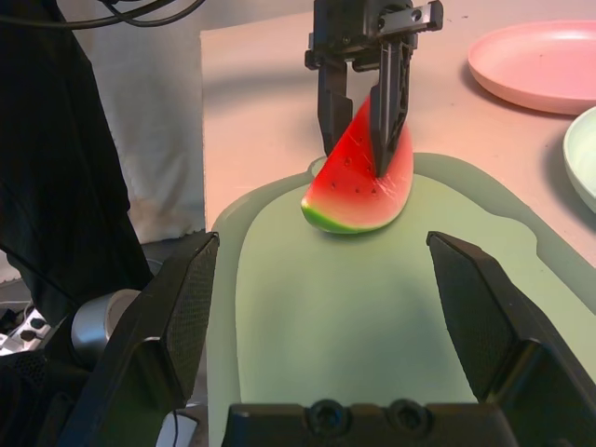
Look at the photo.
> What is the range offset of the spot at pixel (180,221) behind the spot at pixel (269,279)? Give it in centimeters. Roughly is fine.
97 centimetres
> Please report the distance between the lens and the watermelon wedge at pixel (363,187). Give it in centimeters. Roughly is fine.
24 centimetres
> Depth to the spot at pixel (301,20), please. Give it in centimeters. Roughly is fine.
62 centimetres
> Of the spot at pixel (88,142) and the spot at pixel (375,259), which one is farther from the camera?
the spot at pixel (88,142)
